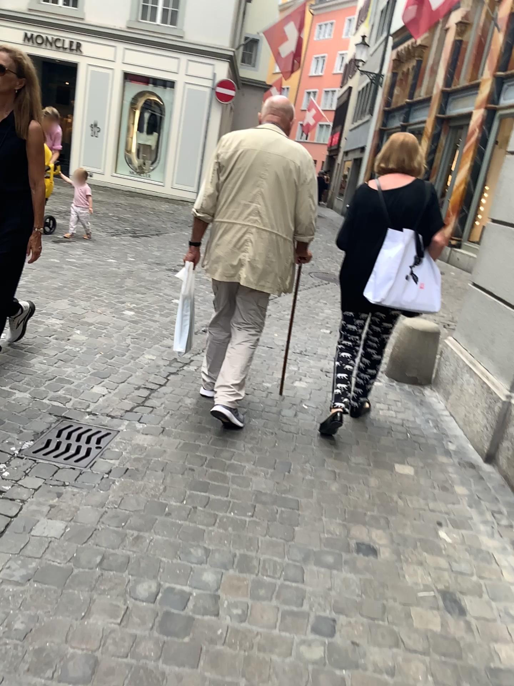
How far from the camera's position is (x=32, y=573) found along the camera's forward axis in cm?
182

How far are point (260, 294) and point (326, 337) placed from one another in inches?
78.4

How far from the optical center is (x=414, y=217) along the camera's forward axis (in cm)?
279

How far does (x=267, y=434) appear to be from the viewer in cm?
298

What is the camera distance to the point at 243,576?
193 centimetres

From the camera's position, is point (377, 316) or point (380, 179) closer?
point (380, 179)

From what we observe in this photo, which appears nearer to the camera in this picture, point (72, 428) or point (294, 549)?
point (294, 549)

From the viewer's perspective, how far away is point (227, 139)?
280 cm

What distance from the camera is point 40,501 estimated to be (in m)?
2.19

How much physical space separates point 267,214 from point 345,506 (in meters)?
1.39

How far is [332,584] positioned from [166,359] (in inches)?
85.2

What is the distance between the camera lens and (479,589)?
203 centimetres

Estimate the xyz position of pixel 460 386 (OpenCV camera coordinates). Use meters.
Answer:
(1.22, 0.30, 3.39)

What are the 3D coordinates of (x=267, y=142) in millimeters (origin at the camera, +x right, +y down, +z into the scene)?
(56, -929, 2736)

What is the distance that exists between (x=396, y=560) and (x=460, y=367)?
1.64 m

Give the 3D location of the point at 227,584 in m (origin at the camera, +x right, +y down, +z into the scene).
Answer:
(-0.09, 0.82, 1.88)

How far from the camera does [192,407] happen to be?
3164 millimetres

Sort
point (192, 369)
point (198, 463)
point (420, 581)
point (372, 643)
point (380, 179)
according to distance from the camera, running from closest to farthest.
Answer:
point (372, 643) → point (420, 581) → point (198, 463) → point (380, 179) → point (192, 369)

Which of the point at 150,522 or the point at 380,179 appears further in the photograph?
the point at 380,179

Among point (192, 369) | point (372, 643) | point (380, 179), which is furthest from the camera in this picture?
point (192, 369)

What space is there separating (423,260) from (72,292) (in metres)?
3.02

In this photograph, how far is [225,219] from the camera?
2.80m

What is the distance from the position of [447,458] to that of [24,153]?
2644mm
